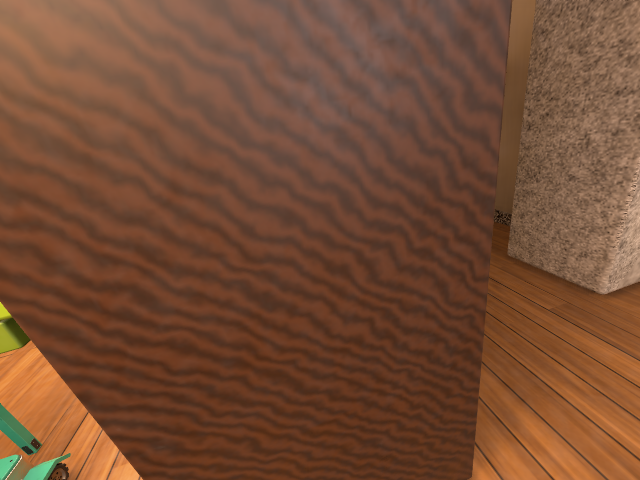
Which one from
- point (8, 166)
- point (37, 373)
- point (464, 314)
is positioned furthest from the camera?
point (37, 373)

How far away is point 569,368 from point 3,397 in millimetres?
3071

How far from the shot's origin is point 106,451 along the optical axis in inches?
44.65

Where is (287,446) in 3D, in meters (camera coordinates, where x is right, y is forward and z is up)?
(-0.072, 0.565, -0.459)

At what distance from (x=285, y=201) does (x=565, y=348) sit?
1.550 metres

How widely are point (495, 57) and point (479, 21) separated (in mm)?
57

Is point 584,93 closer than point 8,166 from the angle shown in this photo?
No

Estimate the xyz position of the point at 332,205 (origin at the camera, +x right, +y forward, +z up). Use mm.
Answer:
(20, 402, 54)

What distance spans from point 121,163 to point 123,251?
0.390ft

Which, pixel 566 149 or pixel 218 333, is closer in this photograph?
pixel 218 333

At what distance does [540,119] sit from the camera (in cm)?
148.8

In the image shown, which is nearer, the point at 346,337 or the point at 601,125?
the point at 346,337

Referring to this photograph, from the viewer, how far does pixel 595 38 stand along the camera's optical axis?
3.874ft

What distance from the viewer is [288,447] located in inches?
22.34

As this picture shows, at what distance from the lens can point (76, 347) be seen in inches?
14.96

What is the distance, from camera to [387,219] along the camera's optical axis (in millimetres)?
434

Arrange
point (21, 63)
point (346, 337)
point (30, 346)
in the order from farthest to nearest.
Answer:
point (30, 346) > point (346, 337) > point (21, 63)

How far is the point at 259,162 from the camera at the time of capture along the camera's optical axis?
0.355m

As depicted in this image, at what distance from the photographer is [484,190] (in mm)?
462

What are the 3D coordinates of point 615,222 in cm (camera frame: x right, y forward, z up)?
(148.7, 128.1, 8.8)

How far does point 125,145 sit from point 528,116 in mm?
2047

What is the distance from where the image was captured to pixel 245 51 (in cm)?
30.9

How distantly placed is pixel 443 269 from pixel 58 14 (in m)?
0.636
